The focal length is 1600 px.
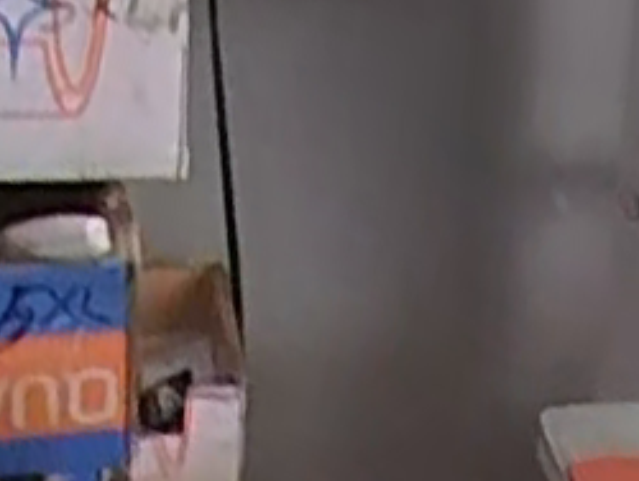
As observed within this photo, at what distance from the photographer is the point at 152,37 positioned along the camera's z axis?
1.775 feet

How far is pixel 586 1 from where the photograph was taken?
1.075 meters

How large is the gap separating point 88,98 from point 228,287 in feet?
1.567

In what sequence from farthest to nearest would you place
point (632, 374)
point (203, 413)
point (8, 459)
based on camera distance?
point (632, 374) → point (203, 413) → point (8, 459)

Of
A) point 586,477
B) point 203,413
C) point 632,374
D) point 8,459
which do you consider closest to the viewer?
point 8,459

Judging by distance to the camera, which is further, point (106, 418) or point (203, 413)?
point (203, 413)

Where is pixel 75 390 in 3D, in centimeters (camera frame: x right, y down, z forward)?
(-8.0, 4.9, 53.4)

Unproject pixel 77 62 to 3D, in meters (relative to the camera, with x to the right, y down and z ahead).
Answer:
(-0.080, -0.059, 0.541)

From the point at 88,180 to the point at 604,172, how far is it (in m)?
0.564

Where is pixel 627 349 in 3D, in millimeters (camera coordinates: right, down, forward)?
(210, 74, 1079)

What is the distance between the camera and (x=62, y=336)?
20.70 inches

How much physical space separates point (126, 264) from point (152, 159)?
2.03 inches

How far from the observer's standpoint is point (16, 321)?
517 mm

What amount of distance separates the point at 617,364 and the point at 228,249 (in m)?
0.280

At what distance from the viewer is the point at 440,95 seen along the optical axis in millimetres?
1047

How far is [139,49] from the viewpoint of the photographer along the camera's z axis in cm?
54.3

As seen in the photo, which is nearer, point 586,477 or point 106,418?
point 106,418

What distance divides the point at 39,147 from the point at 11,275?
0.062m

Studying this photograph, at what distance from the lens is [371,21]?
1010mm

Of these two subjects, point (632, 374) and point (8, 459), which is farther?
point (632, 374)

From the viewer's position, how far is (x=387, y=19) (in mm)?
1012

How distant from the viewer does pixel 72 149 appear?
55.7 cm

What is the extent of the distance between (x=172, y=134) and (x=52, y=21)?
0.059m
